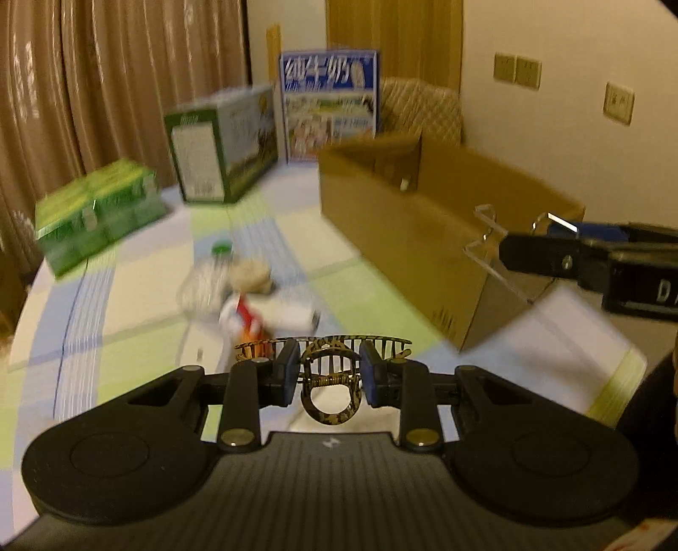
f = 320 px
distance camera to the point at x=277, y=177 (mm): 695
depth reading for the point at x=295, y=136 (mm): 713
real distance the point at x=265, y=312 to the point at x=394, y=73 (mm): 786
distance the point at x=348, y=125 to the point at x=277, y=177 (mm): 202
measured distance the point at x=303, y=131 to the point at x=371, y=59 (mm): 236
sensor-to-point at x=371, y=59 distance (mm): 564
